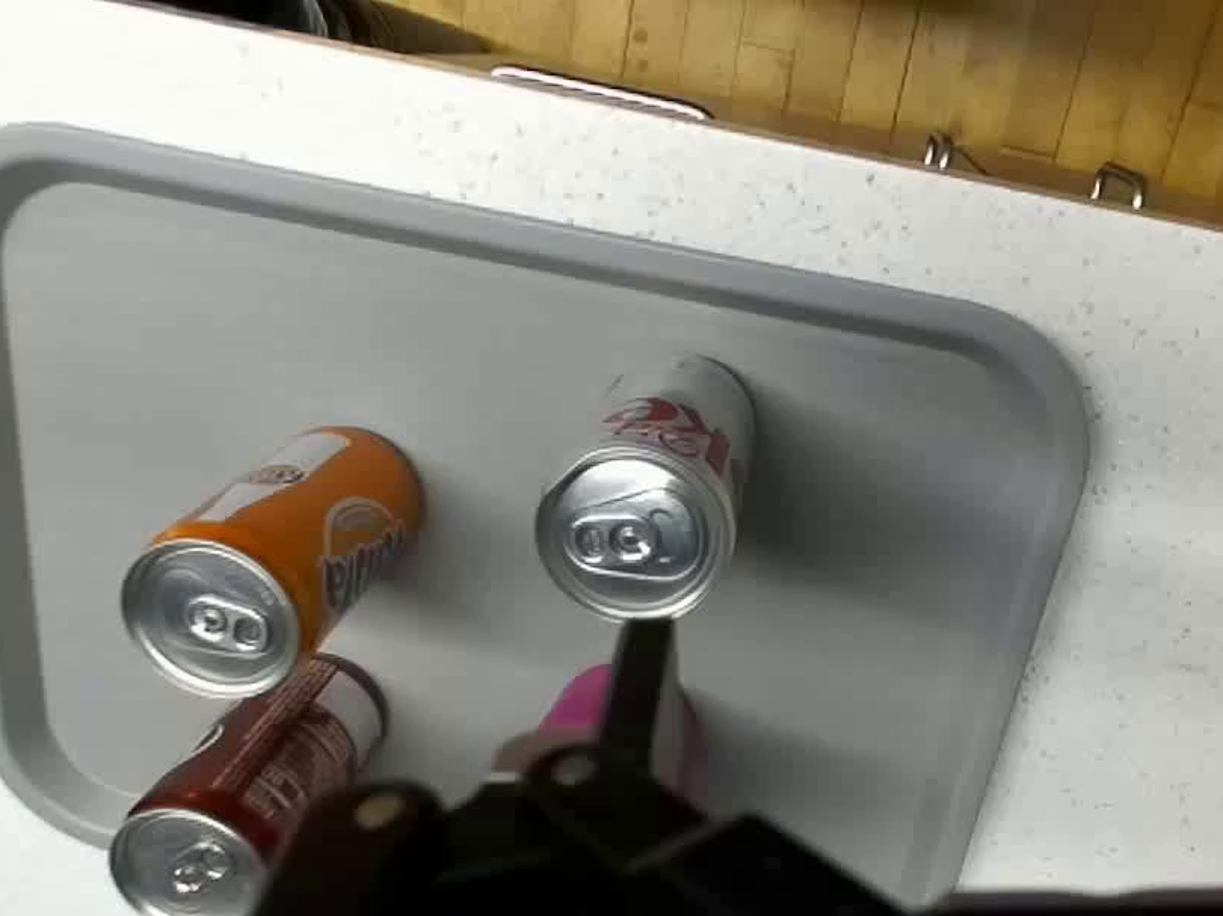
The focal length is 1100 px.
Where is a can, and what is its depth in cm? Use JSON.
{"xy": [255, 571], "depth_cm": 32.3}
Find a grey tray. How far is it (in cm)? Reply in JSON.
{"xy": [189, 304], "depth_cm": 39.7}
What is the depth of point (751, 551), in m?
0.421
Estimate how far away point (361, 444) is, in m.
0.399
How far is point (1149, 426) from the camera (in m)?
0.393
